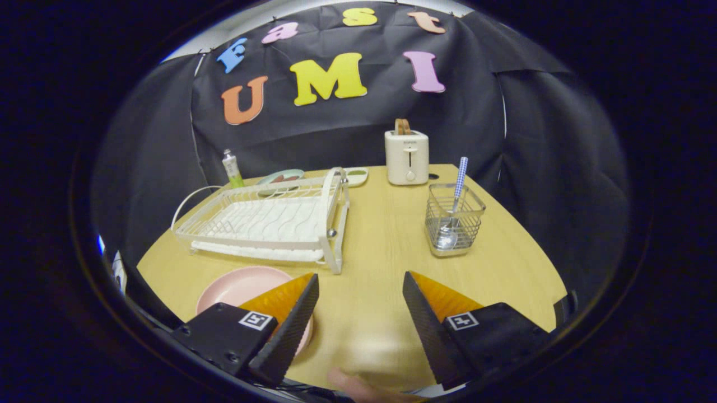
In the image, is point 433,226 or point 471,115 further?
point 471,115

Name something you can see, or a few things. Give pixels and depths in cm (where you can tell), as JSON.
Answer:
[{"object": "wire basket", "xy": [455, 219]}, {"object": "dish rack", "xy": [268, 220], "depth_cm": 39.6}, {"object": "counter", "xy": [381, 263], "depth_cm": 27.7}, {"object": "pink plate", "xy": [238, 286], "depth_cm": 21.2}]

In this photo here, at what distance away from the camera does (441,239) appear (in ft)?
0.86

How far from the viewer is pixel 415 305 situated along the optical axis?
0.10m

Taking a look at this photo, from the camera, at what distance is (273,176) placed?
72.0 cm

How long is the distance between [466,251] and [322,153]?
0.75 meters

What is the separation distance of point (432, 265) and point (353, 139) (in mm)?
698

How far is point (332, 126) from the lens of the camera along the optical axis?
73.5 cm

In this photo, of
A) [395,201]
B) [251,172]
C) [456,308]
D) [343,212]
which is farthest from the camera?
[251,172]

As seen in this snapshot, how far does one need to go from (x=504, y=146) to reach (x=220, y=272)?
123.6cm

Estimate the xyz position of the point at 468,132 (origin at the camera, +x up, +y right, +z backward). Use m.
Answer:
(0.422, 0.520, -0.709)

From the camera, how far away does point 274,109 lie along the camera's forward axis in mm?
673

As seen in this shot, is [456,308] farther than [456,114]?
No

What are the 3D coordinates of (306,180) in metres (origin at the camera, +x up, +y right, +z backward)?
(0.076, -0.147, -0.442)

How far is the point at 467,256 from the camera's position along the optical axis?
0.858ft

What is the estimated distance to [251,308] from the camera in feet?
0.24

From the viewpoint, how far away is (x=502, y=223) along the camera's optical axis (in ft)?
1.03

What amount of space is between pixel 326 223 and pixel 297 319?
0.16m
